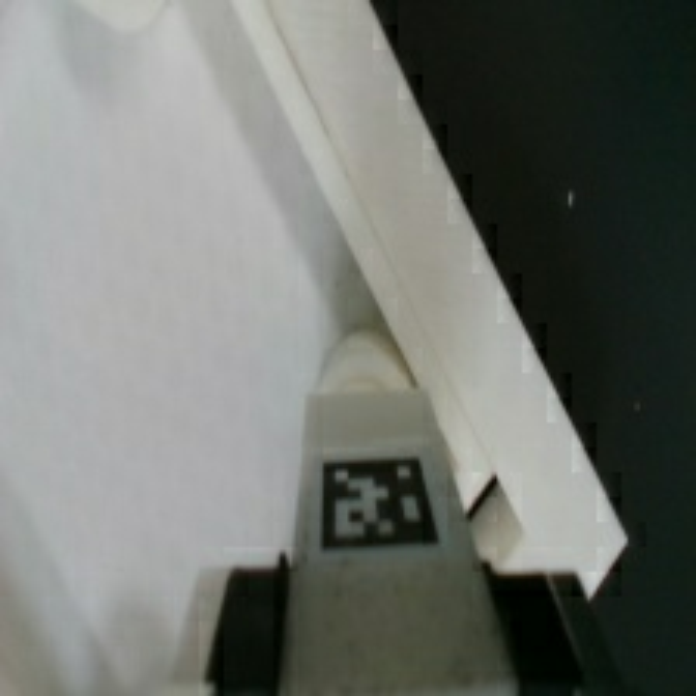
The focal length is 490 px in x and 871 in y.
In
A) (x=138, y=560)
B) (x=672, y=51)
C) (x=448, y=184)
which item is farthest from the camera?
(x=138, y=560)

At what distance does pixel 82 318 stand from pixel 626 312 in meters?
0.180

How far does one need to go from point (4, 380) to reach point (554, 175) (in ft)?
0.623

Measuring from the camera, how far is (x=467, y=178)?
157 mm

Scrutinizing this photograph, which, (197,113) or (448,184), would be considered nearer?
(448,184)

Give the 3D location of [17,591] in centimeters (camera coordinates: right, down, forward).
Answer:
(-12.1, 5.0, 17.6)

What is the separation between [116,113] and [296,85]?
0.070m

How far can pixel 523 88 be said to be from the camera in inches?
6.08

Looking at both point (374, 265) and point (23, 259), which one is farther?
point (23, 259)

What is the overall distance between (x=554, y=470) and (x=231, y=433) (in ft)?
0.336

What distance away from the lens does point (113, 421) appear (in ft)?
0.559

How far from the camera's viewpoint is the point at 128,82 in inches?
6.32

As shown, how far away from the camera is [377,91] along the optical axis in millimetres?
131

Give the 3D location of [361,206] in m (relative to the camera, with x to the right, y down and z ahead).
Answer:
(0.002, -0.021, 0.133)

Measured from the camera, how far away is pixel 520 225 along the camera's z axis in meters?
0.157

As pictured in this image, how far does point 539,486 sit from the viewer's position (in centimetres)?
13.5

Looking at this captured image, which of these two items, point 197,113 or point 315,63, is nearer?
point 315,63

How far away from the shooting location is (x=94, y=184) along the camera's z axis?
16.4 cm

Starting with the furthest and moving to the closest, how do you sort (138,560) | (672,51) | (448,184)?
1. (138,560)
2. (672,51)
3. (448,184)

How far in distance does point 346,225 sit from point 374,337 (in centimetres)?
3.2

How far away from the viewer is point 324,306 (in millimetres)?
163

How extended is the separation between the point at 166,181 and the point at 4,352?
6.8 cm

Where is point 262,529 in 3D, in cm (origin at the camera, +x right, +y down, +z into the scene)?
(-3.1, 3.7, 17.0)
